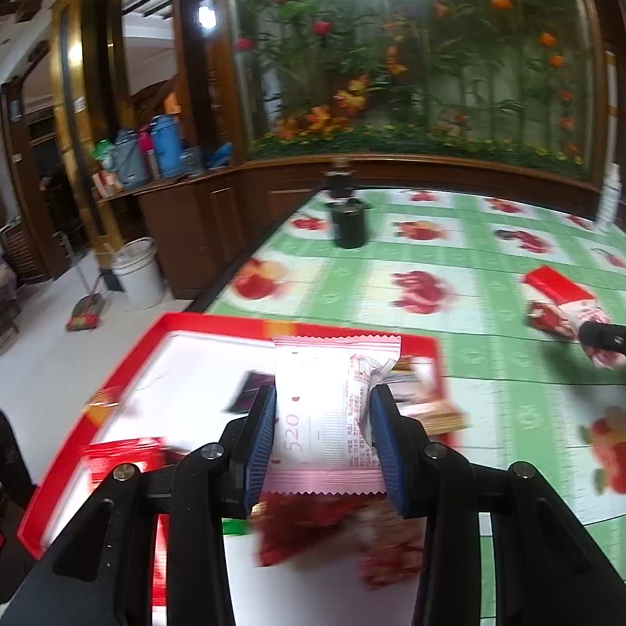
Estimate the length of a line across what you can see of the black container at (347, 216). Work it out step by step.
True span ≈ 4.7 cm
Edges: (332, 225), (364, 221)
Span in the image = √((364 − 332)² + (225 − 221)²) = 32 px
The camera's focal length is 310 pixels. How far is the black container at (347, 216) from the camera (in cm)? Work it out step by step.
Depth = focal length × true span ÷ span in the image = 310 × 4.7 ÷ 32 = 45.5 cm
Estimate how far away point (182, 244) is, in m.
1.509
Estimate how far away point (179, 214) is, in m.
1.395
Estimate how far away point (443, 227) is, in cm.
48.8
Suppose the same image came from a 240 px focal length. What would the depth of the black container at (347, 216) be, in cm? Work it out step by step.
Depth = focal length × true span ÷ span in the image = 240 × 4.7 ÷ 32 = 35.2 cm
